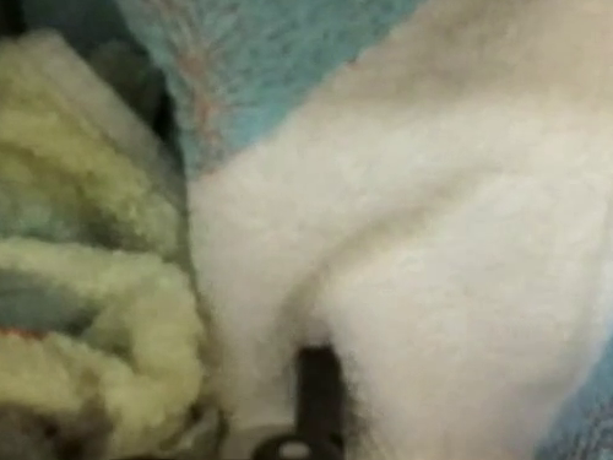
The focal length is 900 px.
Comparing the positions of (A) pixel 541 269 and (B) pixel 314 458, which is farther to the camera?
(A) pixel 541 269

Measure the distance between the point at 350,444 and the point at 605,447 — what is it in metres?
0.049

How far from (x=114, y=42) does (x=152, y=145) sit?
19mm

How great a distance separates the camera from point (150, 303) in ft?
0.460

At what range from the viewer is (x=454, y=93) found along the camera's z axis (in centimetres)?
15.0

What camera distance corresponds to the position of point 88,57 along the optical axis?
15.2 cm

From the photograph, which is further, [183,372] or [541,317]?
[541,317]

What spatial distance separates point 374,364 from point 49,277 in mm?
56

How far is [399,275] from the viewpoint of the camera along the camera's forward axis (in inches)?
5.99

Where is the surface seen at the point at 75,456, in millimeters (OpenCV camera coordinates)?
(-32, 32, 124)

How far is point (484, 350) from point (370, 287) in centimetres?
2.5

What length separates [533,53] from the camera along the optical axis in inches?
6.03

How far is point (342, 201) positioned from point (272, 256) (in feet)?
0.048

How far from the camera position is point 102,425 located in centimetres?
12.6

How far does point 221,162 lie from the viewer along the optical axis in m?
0.142

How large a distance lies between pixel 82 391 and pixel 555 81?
0.092 meters

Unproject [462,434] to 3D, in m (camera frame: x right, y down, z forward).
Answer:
(0.029, 0.038, 0.161)

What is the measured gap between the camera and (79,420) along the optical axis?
0.405 ft

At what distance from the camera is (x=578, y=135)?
0.155 m

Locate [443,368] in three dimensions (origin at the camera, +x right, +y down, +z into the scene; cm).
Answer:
(2.4, 2.4, 15.6)
